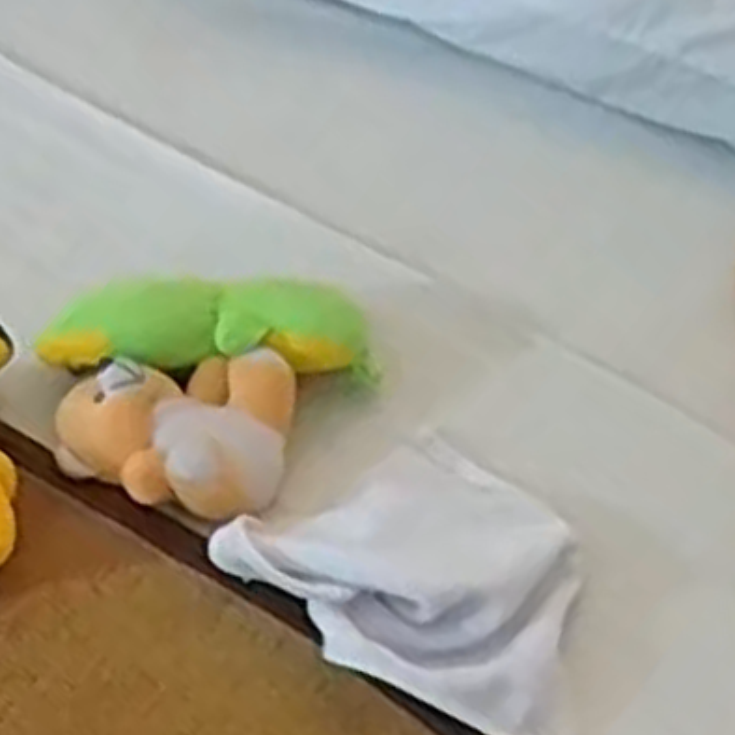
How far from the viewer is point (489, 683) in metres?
0.641

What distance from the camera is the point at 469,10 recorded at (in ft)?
3.349

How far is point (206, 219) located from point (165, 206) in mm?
33

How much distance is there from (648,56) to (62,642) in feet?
1.846

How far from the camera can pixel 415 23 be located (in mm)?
1035

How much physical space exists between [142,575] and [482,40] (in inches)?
19.65

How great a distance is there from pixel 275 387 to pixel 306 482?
0.054 meters

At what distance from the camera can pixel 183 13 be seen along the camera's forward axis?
106.1 centimetres

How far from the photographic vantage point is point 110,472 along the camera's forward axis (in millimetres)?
731

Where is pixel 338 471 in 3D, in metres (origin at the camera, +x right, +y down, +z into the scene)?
(-0.016, 0.056, 0.767)

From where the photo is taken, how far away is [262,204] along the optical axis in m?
0.914

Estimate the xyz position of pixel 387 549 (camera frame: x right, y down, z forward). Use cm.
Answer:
(0.9, 8.8, 68.4)

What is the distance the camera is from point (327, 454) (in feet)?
2.540

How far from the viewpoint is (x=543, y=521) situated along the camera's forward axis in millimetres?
729

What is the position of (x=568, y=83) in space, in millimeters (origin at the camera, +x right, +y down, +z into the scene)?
(132, -189, 1010)

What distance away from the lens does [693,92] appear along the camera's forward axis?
38.24 inches
